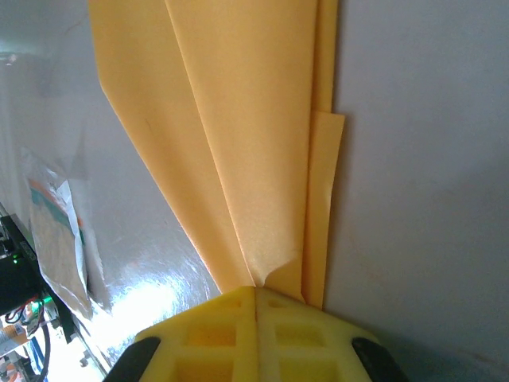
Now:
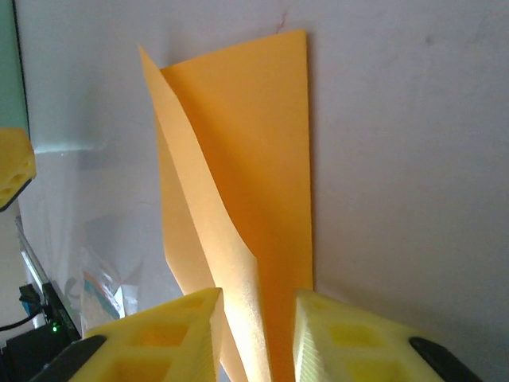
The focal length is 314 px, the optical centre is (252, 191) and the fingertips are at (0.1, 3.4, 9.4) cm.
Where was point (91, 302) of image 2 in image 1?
[41, 215]
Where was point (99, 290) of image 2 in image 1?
[48, 197]
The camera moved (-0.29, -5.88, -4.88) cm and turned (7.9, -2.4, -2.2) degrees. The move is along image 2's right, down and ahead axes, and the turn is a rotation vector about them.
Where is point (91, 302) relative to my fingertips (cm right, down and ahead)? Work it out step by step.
In image 1: (41, 215)
Lens distortion: small
Corrected for the turn = (41, 215) rotated by (-7.9, 2.4, 2.2) degrees = (54, 250)
Shift in y = 250 - 302 = -52 px
Pixels from centre = 250 - 191 = 59 px
Depth = (focal length × move down - pixels from centre × move ahead) / shift = (314 × (-5.88) - 59 × (-4.88)) / (-52) = (-1846.32 - (-287.92)) / (-52) = -1558.4 / (-52) = 30.0 cm
Right of the camera ≈ -15.7 cm
Down from the camera ≈ 10.7 cm
Offset = (right, down, depth) - fingertips = (-15.7, 10.7, 30.0) - (0.1, 3.4, 9.4) = (-15.8, 7.3, 20.6) cm
Between the fingers? no
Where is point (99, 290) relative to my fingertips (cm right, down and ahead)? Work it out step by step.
In image 1: (48, 197)
Lens distortion: small
Corrected for the turn = (48, 197) rotated by (-7.9, 2.4, 2.2) degrees = (63, 232)
Shift in y = 232 - 290 = -58 px
Pixels from centre = 232 - 191 = 41 px
Depth = (focal length × move down - pixels from centre × move ahead) / shift = (314 × (-5.88) - 41 × (-4.88)) / (-58) = (-1846.32 - (-200.08)) / (-58) = -1646.24 / (-58) = 28.4 cm
Right of the camera ≈ -14.0 cm
Down from the camera ≈ 9.1 cm
Offset = (right, down, depth) - fingertips = (-14.0, 9.1, 28.4) - (0.1, 3.4, 9.4) = (-14.1, 5.7, 19.0) cm
Between the fingers? no
